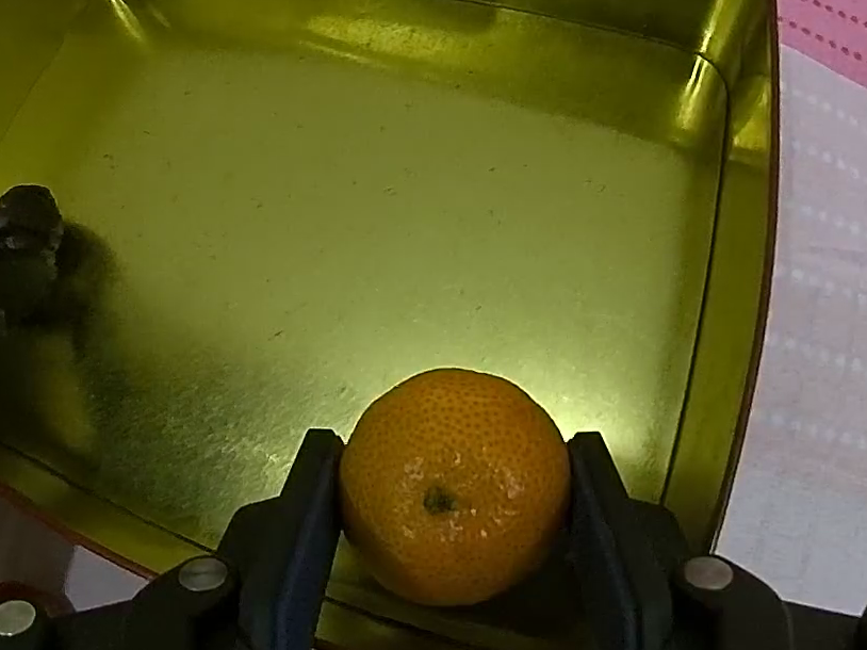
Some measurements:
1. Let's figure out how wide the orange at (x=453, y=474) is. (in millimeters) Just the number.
37
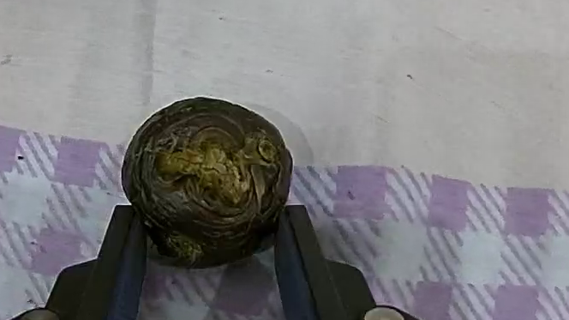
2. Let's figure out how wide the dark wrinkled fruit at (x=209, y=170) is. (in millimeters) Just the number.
36
